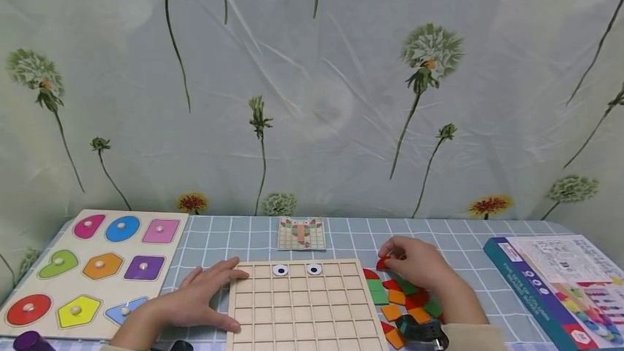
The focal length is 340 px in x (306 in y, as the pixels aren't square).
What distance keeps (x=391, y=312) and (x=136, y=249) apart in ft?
1.465

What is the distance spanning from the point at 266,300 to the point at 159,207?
1.163 ft

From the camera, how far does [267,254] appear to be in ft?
1.961

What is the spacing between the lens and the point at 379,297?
0.533 meters

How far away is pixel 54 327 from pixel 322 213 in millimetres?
510

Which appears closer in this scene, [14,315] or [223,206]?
[14,315]

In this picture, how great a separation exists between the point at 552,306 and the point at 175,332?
1.794ft

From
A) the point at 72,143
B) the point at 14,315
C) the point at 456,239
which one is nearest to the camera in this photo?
the point at 14,315

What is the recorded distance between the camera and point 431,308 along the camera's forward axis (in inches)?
20.60

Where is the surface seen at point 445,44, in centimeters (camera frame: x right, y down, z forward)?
(18.8, -20.5, 53.5)

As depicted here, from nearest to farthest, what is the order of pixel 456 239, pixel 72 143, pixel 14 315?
pixel 14 315 → pixel 72 143 → pixel 456 239

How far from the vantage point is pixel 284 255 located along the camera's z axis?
0.597 m

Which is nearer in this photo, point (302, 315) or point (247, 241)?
point (302, 315)

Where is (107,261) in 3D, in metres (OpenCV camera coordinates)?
(-0.352, 0.164, 0.540)

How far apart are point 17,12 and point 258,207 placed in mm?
502

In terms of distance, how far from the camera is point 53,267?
0.521m

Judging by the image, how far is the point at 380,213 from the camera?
72.5 centimetres

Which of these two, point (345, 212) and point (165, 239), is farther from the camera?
point (345, 212)

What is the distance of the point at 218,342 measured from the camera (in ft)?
1.472

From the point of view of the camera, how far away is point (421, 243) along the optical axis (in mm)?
531

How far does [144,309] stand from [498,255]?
57.3cm

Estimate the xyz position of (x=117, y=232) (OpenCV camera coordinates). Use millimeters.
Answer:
(-369, 119, 601)

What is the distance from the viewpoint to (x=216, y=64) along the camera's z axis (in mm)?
538
